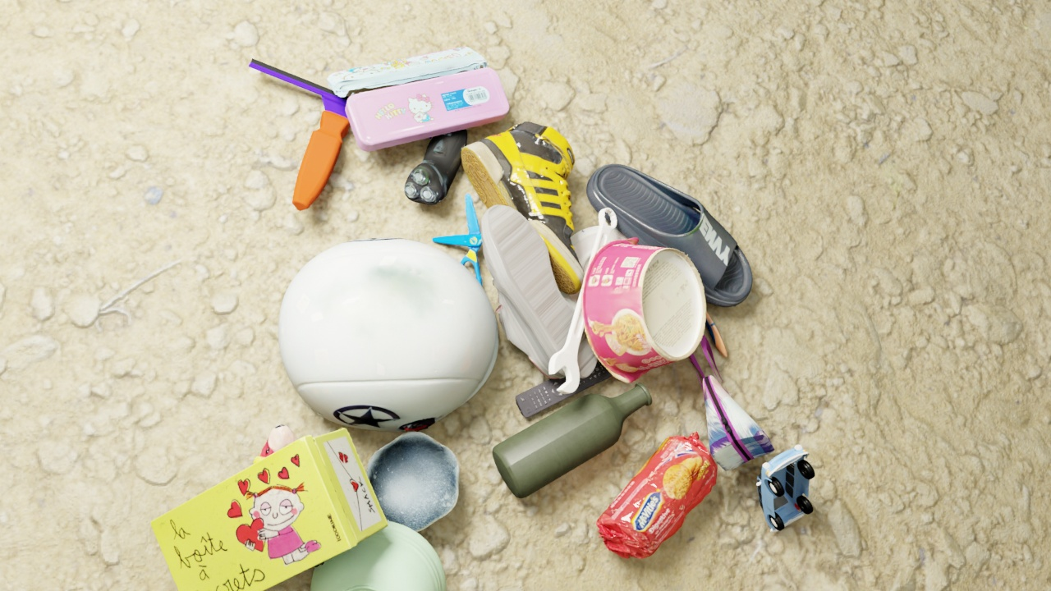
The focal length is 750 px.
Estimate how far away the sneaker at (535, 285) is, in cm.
93.1
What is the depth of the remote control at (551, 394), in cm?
96.5
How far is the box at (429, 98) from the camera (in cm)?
99.8
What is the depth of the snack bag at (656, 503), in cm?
91.8
